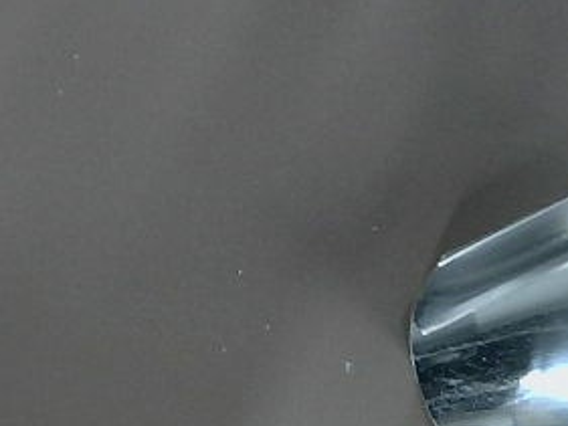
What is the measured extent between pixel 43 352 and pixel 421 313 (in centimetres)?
11.7

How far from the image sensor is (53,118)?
294mm

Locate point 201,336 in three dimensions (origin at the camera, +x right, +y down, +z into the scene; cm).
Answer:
(-2.6, 3.8, 28.8)

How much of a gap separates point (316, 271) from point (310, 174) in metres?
0.030

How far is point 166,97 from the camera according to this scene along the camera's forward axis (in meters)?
0.294

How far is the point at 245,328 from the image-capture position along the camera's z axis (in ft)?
0.946

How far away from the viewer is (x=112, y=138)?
0.963ft

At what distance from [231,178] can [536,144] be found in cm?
9.6

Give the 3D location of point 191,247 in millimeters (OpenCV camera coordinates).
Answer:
(-29, 11, 291)

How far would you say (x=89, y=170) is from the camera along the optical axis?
29.3 centimetres

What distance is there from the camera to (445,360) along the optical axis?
27.6 centimetres

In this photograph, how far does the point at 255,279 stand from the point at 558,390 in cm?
9.7

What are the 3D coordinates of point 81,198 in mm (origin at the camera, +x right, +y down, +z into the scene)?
(-63, -4, 292)

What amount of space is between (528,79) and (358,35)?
0.055m

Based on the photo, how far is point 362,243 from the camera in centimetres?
29.0

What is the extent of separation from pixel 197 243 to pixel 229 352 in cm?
3.5

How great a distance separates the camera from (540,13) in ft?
0.968

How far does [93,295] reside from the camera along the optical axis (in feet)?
0.951
